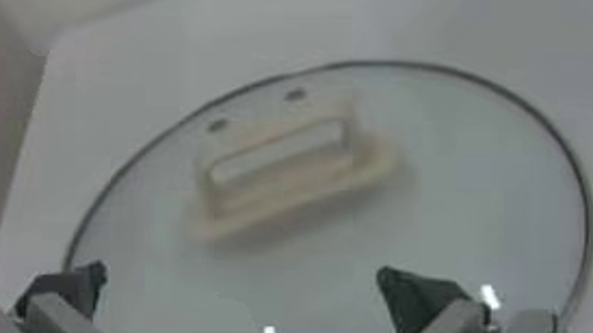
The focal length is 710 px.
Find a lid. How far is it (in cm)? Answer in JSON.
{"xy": [351, 169], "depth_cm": 35.6}
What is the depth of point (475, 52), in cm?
45.5
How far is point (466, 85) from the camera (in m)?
0.427
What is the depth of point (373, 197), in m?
0.380
